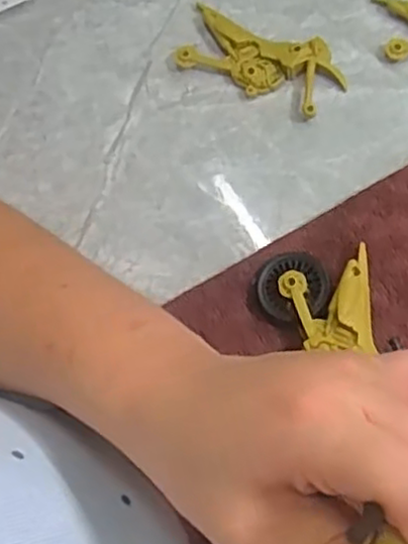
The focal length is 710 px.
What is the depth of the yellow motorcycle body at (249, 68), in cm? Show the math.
Edges: (204, 27), (346, 82)
True size ≈ 9.1 cm
Size in pixels = √((346 - 204)² + (82 - 27)²) = 152 px
Depth = focal length × true size / size in pixels = 710 × 9.1 / 152 = 42.5 cm
